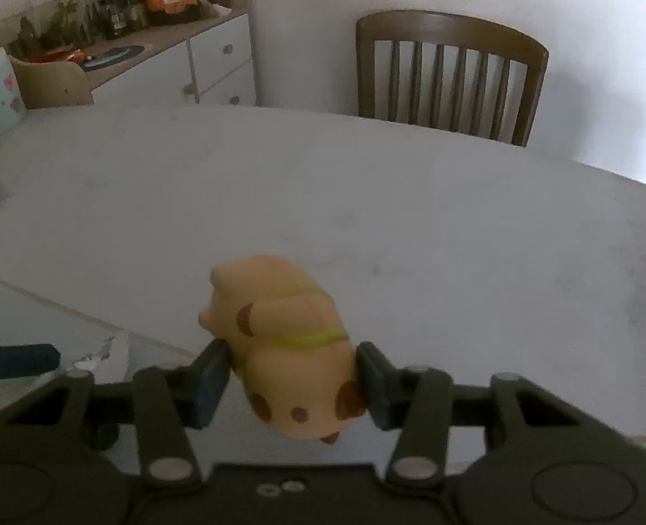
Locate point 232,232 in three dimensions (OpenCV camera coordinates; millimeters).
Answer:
(-65, -21, 291)

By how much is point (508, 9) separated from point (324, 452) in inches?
39.63

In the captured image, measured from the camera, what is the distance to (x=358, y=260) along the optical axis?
26.9 centimetres

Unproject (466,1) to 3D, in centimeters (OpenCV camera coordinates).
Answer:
(34.9, -60.7, 79.6)

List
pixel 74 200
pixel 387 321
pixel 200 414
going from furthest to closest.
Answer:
pixel 74 200, pixel 387 321, pixel 200 414

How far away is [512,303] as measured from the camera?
24.1 cm

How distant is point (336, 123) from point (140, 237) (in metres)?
0.235

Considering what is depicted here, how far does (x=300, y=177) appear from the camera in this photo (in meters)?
0.342

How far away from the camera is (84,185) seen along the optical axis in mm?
348

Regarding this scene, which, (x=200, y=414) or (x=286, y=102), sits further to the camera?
(x=286, y=102)

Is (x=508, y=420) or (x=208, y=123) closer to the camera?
(x=508, y=420)

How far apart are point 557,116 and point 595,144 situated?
0.141m

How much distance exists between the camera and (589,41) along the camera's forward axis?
0.747 m

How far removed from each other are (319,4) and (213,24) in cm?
28.5

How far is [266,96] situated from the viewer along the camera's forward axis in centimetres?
112.3

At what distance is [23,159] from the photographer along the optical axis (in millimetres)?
402

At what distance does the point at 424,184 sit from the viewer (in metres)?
0.333

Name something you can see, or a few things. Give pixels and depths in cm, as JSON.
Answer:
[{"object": "toy pig", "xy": [288, 345], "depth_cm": 12.3}]
